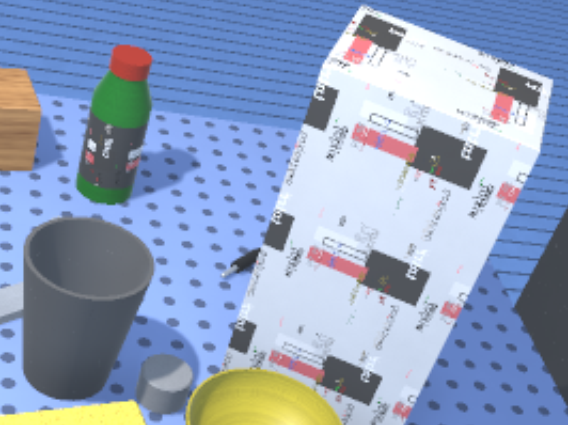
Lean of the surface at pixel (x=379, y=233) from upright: 0 deg
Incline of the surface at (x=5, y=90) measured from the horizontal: 0 deg
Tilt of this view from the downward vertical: 57 deg
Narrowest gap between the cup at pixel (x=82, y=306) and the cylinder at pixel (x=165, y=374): 1.7 centimeters
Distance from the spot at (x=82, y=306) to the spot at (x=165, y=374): 9.3 centimeters
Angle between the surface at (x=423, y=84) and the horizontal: 0 deg
